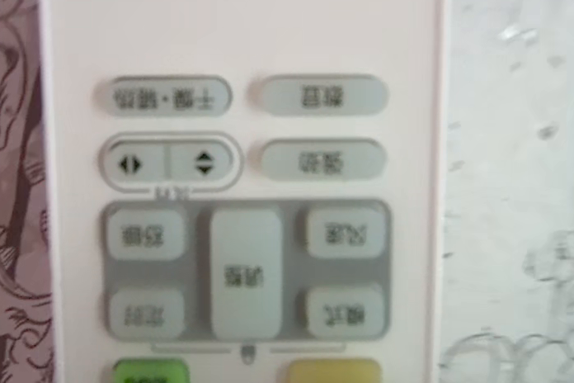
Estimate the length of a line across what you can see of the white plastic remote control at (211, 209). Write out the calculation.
Actual size ≈ 5.3 cm
Endpoints: (50, 210), (440, 209)
Size in pixels = √((440 - 50)² + (210 - 209)²) = 390 px
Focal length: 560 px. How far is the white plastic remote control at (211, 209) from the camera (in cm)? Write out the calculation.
Distance from the camera = focal length × actual size / size in pixels = 560 × 5.3 / 390 = 7.6 cm
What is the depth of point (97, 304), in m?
0.08
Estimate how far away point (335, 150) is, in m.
0.07
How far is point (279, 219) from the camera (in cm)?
7.5
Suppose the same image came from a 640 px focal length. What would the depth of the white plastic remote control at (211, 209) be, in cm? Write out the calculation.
Distance from the camera = focal length × actual size / size in pixels = 640 × 5.3 / 390 = 8.7 cm
